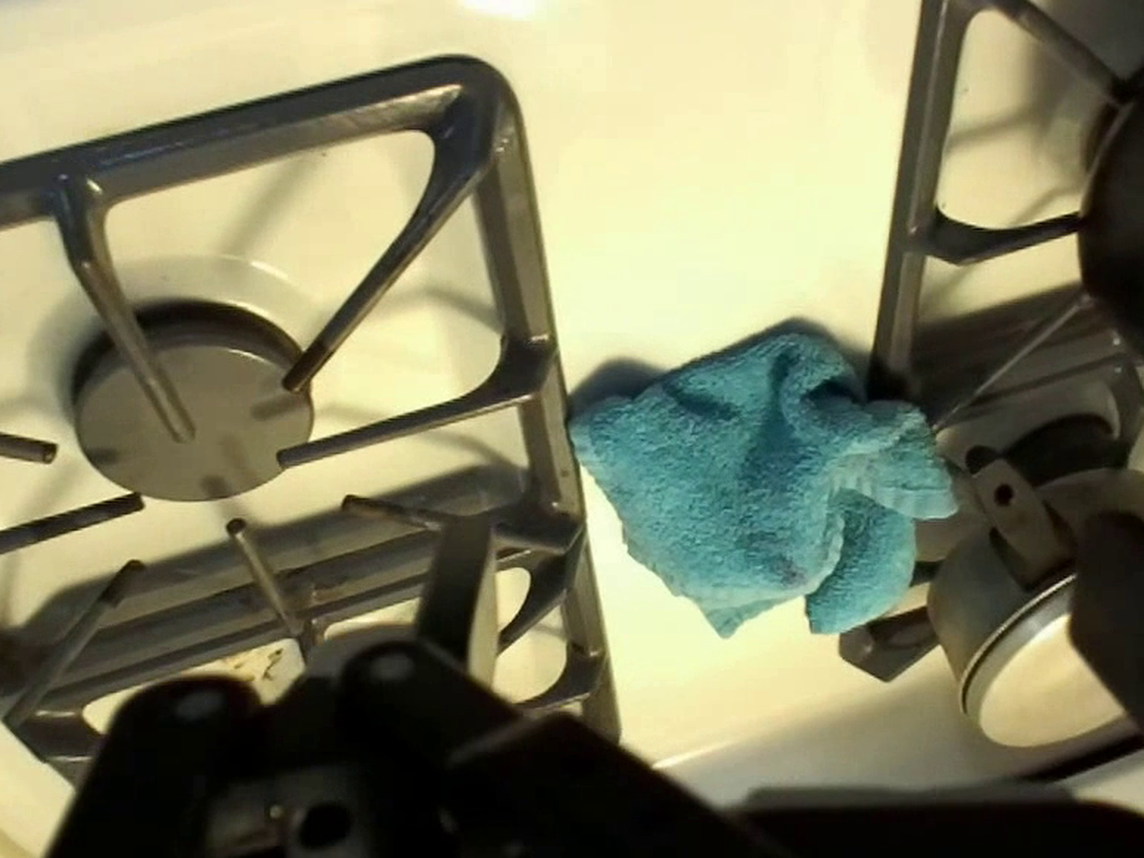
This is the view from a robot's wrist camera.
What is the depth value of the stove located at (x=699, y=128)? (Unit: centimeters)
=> 36.2 cm
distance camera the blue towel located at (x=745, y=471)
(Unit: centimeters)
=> 46.5 cm
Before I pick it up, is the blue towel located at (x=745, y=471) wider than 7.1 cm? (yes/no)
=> Yes
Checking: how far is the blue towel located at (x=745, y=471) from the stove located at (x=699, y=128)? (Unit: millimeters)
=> 161 mm
